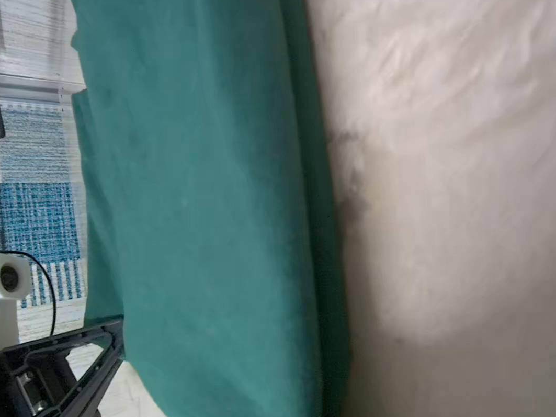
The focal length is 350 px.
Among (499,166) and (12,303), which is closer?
(499,166)

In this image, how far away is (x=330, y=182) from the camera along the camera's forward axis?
0.08m

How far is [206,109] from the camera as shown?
9.6 centimetres

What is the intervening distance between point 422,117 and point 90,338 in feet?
0.89

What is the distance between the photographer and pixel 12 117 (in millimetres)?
710

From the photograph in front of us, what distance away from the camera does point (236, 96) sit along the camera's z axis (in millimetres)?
82

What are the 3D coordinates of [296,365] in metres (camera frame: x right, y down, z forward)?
(0.005, 0.035, 0.080)

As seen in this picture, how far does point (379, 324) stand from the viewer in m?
0.07

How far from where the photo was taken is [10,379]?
0.24m

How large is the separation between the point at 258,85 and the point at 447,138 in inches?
1.66

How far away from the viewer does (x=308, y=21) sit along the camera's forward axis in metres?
0.08

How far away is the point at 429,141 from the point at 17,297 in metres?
0.33

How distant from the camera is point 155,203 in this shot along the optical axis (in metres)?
0.14

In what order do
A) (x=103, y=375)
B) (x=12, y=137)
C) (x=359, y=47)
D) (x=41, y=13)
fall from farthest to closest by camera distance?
(x=12, y=137), (x=41, y=13), (x=103, y=375), (x=359, y=47)

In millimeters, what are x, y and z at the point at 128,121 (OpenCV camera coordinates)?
(-59, -32, 152)

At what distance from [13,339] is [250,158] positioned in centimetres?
30.7

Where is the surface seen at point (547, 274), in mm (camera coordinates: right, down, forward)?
(38, 9, 46)

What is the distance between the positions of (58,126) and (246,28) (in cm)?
79.3

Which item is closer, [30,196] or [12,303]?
[12,303]

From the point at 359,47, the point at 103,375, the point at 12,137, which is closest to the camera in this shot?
the point at 359,47

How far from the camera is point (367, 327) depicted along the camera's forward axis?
0.248ft

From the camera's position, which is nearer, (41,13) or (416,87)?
(416,87)
